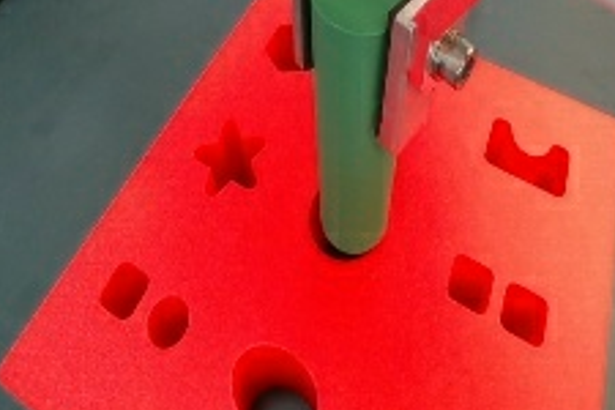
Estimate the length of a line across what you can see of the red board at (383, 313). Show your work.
Actual span: about 22.9 cm
Edge pixels: (113, 204), (602, 401)
Span in pixels = sqrt((602 - 113)^2 + (401 - 204)^2) = 527 px
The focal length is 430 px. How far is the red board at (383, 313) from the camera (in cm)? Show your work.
Distance = focal length * actual span / span in pixels = 430 * 22.9 / 527 = 18.7 cm
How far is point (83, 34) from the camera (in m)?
0.340
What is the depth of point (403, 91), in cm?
12.1
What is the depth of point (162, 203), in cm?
21.3
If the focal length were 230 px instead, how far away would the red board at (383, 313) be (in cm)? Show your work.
Distance = focal length * actual span / span in pixels = 230 * 22.9 / 527 = 10.0 cm
